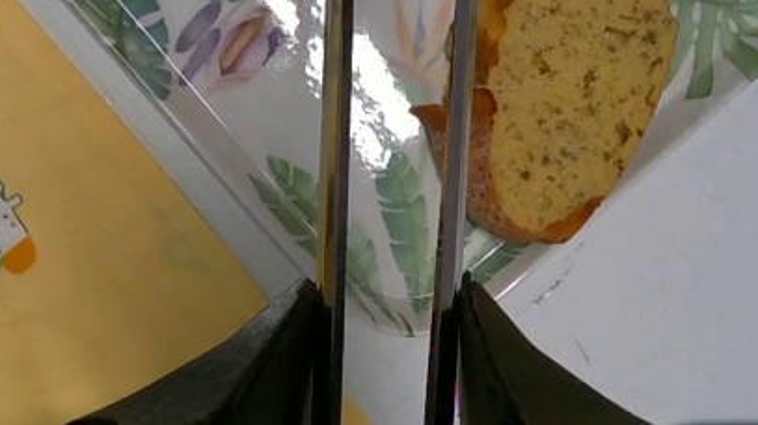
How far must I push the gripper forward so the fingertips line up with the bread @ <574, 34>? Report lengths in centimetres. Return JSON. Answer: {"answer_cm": 13.4}
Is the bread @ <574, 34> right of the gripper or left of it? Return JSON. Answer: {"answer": "right"}
